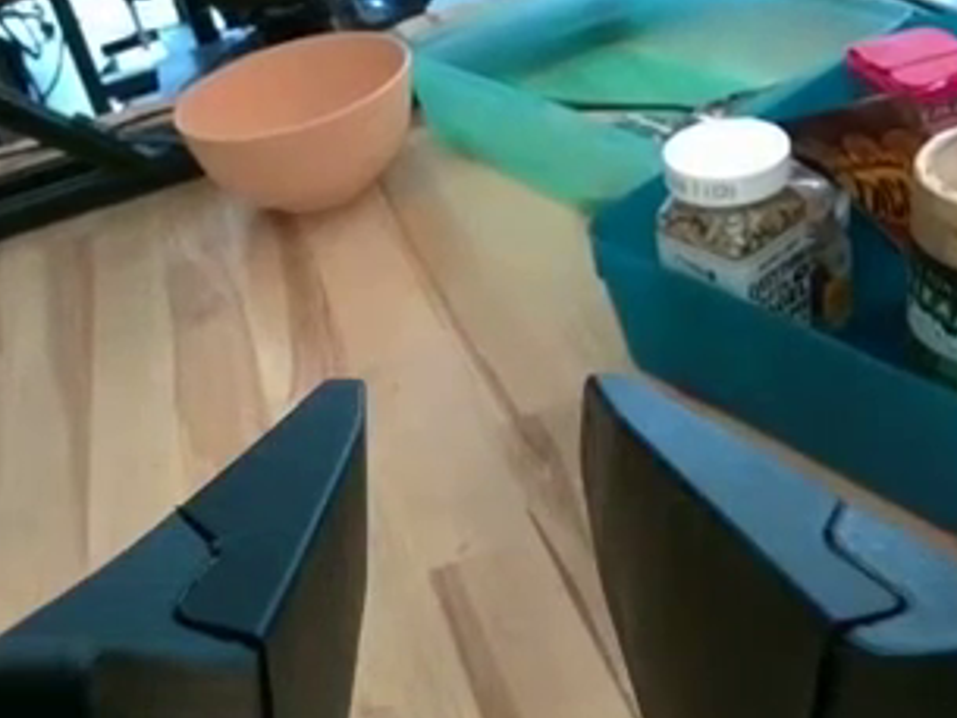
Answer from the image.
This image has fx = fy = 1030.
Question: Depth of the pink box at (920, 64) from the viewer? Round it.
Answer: It's roughly 44 centimeters from the lens.

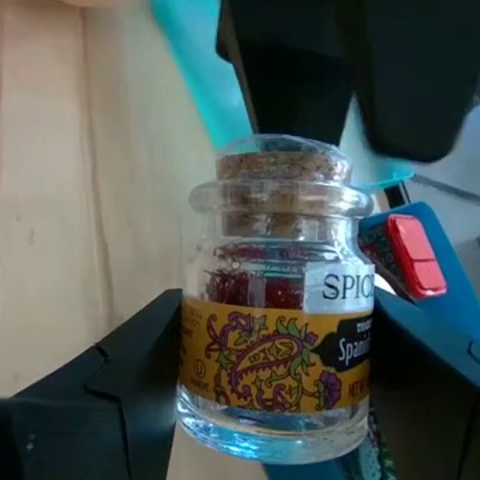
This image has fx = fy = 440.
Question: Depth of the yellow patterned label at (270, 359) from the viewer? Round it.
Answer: It's roughly 8 centimeters from the lens.

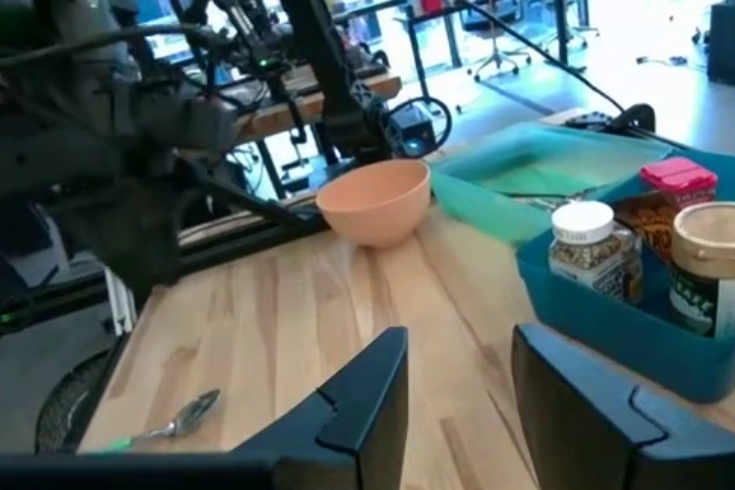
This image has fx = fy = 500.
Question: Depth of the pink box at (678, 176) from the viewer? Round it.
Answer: It's roughly 44 centimeters from the lens.

